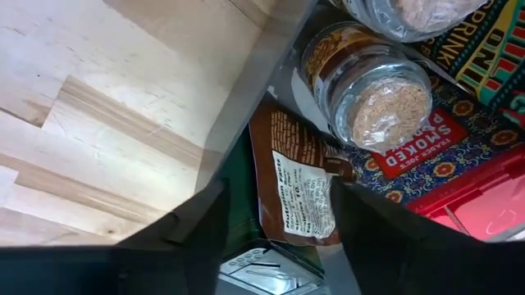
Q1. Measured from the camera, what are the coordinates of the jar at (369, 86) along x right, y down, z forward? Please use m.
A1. (0.037, -0.020, 0.091)

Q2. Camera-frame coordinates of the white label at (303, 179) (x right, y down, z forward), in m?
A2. (0.023, 0.018, 0.142)

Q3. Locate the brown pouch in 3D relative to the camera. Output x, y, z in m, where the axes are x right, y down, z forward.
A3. (0.021, 0.008, 0.146)

